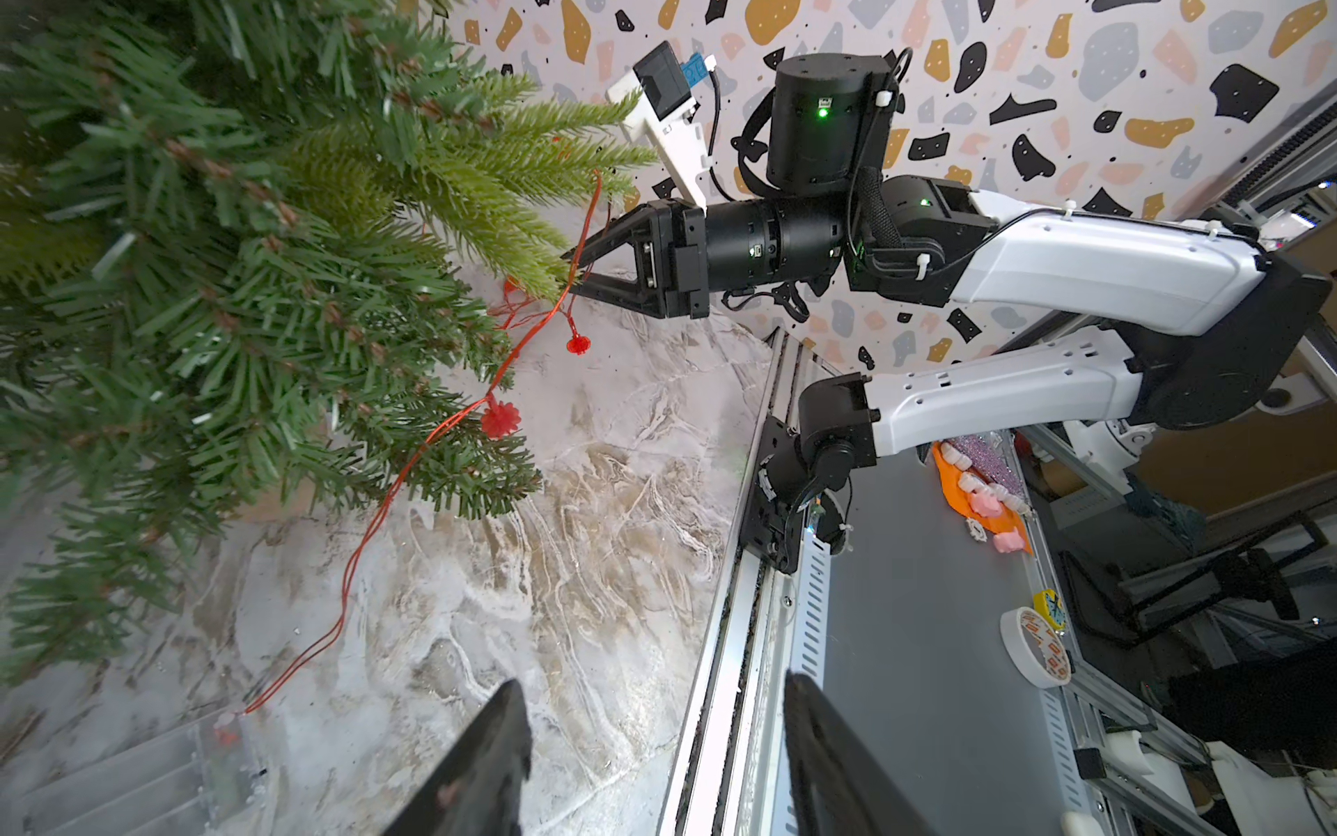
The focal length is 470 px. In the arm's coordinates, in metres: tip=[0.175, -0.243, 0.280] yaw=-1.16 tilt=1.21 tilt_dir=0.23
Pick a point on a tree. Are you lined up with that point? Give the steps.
Tree: at (244, 152)
Where the gripper would land, going straight down: (461, 805)
Gap right in the picture ≈ -0.122 m
Gap up in the picture ≈ 0.106 m
Picture right, in the arm's axes = (cos(yaw), sin(yaw)) = (cos(-1.16), sin(-1.16)) = (0.399, -0.917)
Picture up, in the arm's axes = (-sin(yaw), cos(yaw)) = (0.917, 0.399)
Move = gap right × picture right + gap up × picture up = -0.122 × (0.399, -0.917) + 0.106 × (0.917, 0.399) = (0.049, 0.154) m
New position = tip + move = (0.175, -0.243) + (0.049, 0.154) = (0.224, -0.089) m
Distance to move = √(0.049² + 0.154²) = 0.162 m
Lined up (within 0.02 m)? 0.162 ≥ 0.02, so no
